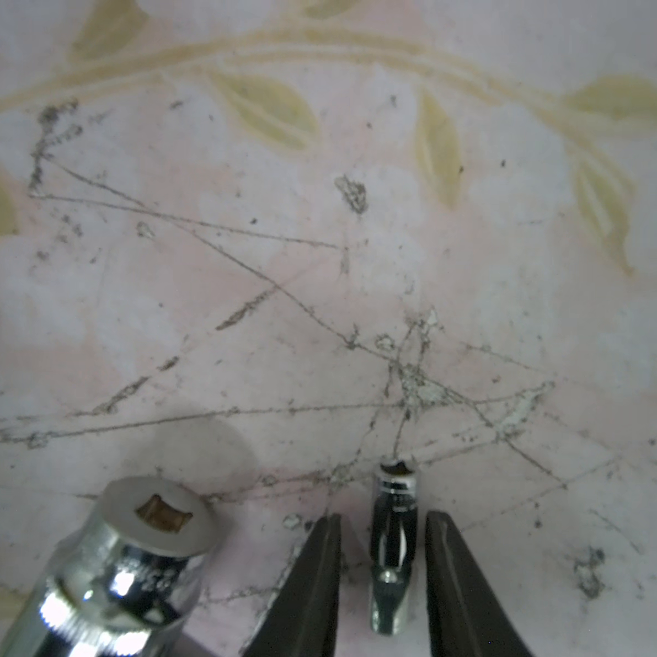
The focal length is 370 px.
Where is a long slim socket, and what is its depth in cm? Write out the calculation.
Position in the image: (394, 522)
Edges: (370, 546), (415, 549)
Size in pixels = sqrt((415 - 370)^2 + (549 - 546)^2) = 45 px
True size: about 1.1 cm
Distance from the camera = focal length * true size / size in pixels = 370 * 1.1 / 45 = 9.0 cm
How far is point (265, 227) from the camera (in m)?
0.09
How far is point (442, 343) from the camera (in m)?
0.10
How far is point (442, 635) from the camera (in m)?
0.08
